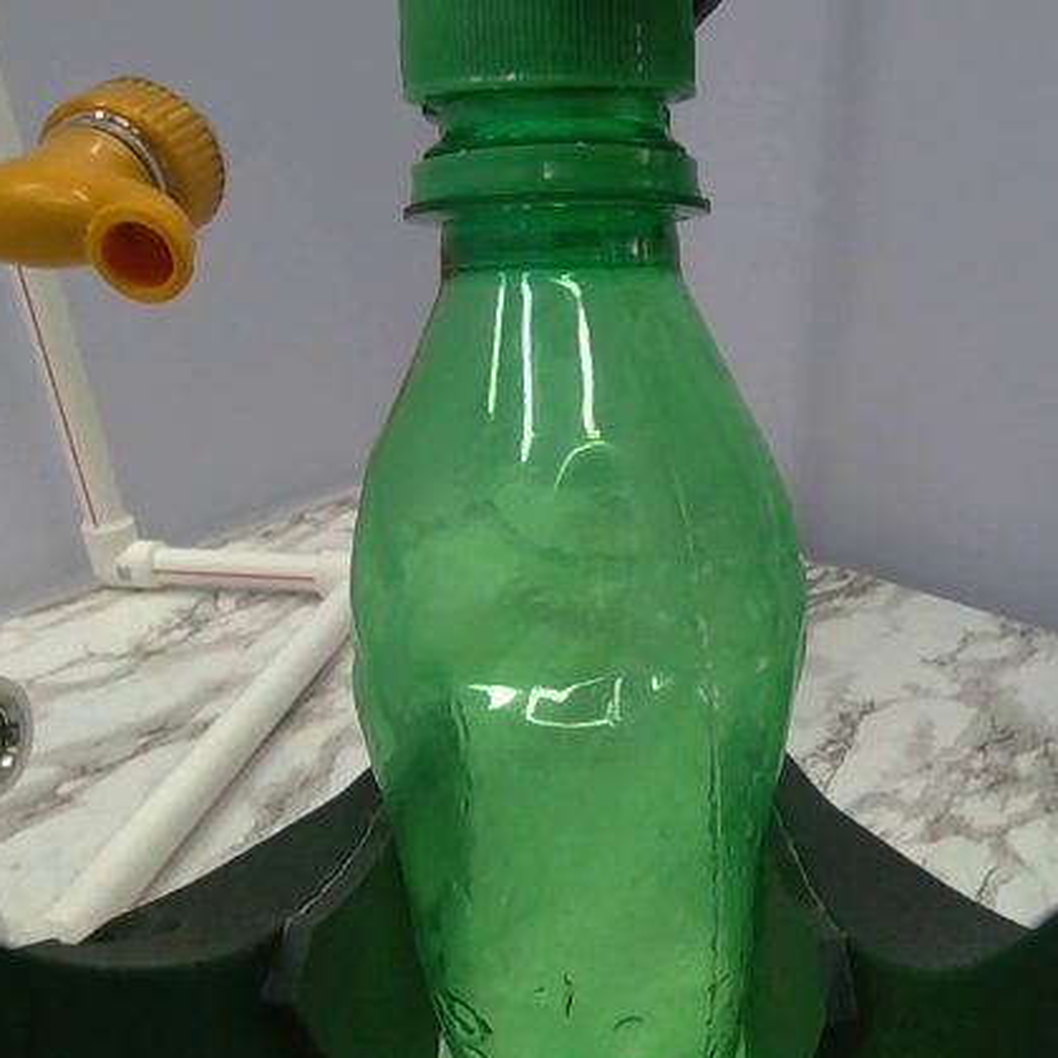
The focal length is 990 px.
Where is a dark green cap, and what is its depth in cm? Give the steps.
Position in the image: (459, 44)
Opposite edges: (401, 51), (693, 51)
Size in the image = 693 - 401 = 292 px
Real size ≈ 2.8 cm
Distance from the camera = focal length * real size / size in the image = 990 * 2.8 / 292 = 9.5 cm
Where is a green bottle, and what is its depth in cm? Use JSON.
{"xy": [580, 578], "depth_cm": 9.2}
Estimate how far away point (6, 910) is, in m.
0.427
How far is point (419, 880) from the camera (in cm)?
8.7
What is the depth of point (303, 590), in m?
0.690
